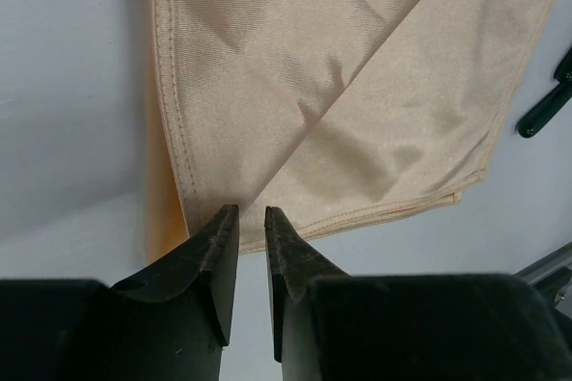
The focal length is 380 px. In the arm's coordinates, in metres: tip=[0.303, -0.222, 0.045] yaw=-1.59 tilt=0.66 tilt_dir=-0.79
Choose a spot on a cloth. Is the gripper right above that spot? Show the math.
Cloth: at (337, 73)
Going straight down, the gripper lands at: (227, 187)
Gap right in the image ≈ 0.058 m
Gap up in the image ≈ 0.045 m
Image right, in the arm's axes = (cos(yaw), sin(yaw)) = (cos(-1.59), sin(-1.59)) = (-0.019, -1.000)
Image up, in the arm's axes = (-sin(yaw), cos(yaw)) = (1.000, -0.019)
Move = gap right * image right + gap up * image up = 0.058 * (-0.019, -1.000) + 0.045 * (1.000, -0.019) = (0.044, -0.059) m
New position = tip + move = (0.303, -0.222) + (0.044, -0.059) = (0.347, -0.281) m
Length of the move = sqrt(0.044^2 + (-0.059)^2) = 0.074 m
Lined up (within 0.02 m)? 0.074 >= 0.02, so no
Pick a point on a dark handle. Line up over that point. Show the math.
Dark handle: at (538, 117)
Going straight down, the gripper lands at: (227, 187)
Gap right in the image ≈ 0.255 m
Gap up in the image ≈ -0.006 m, after correcting for the viewing angle (in raw pixels, the point is above the landing spot)
Image right, in the arm's axes = (cos(yaw), sin(yaw)) = (cos(-1.59), sin(-1.59)) = (-0.019, -1.000)
Image up, in the arm's axes = (-sin(yaw), cos(yaw)) = (1.000, -0.019)
Move = gap right * image right + gap up * image up = 0.255 * (-0.019, -1.000) + (-0.006) * (1.000, -0.019) = (-0.011, -0.255) m
New position = tip + move = (0.303, -0.222) + (-0.011, -0.255) = (0.292, -0.477) m
Length of the move = sqrt((-0.011)^2 + (-0.255)^2) = 0.255 m
Already lined up (within 0.02 m)? 0.255 >= 0.02, so no
